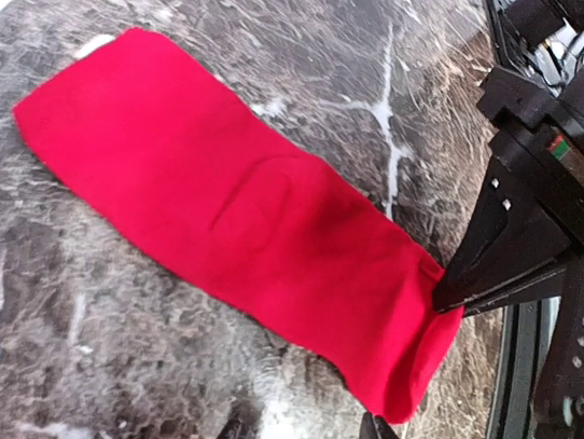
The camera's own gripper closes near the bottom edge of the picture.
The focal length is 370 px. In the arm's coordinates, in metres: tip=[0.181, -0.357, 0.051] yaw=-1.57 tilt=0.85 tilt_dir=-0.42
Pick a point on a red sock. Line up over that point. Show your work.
Red sock: pixel (236, 209)
Spot straight below the gripper: (257, 412)
Offset right in the picture: about -0.011 m
Offset up in the picture: about 0.077 m
Picture right, in the arm's axes = (cos(yaw), sin(yaw)) = (cos(-1.57), sin(-1.57)) = (0.001, -1.000)
Picture up, in the arm's axes = (-sin(yaw), cos(yaw)) = (1.000, 0.001)
Move = offset right * picture right + offset up * picture up = -0.011 * (0.001, -1.000) + 0.077 * (1.000, 0.001) = (0.077, 0.011) m
New position = tip + move = (0.181, -0.357) + (0.077, 0.011) = (0.258, -0.346) m
Length of the move = sqrt(0.077^2 + 0.011^2) = 0.078 m
Already lined up (within 0.02 m)? 0.078 >= 0.02, so no
